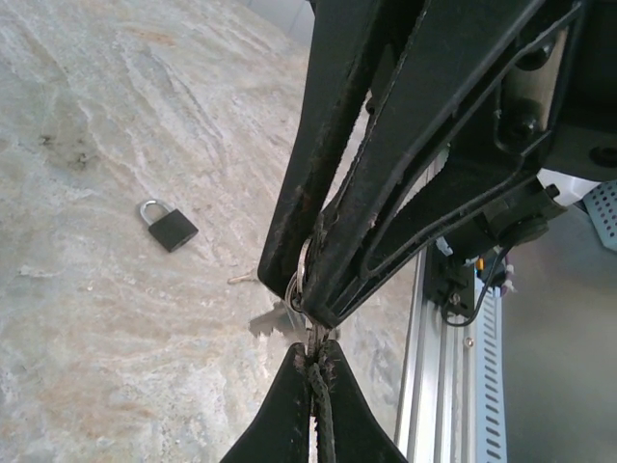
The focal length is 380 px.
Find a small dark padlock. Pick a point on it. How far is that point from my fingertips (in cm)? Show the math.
Where the fingertips would meet: pixel (312, 363), depth ≈ 9.6 cm
Small dark padlock: pixel (172, 231), depth ≈ 32.7 cm
Ahead = object depth - fingertip depth = 32.7 - 9.6 = 23.1 cm
Right of the fingertips ≈ -11.9 cm
Down from the fingertips ≈ -3.5 cm
Total distance = √(ahead² + right² + down²) = √(23.1² + (-11.9)² + (-3.5)²) = 26.2 cm
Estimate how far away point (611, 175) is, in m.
0.099
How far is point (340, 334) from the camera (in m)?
0.353
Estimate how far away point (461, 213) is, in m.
0.094
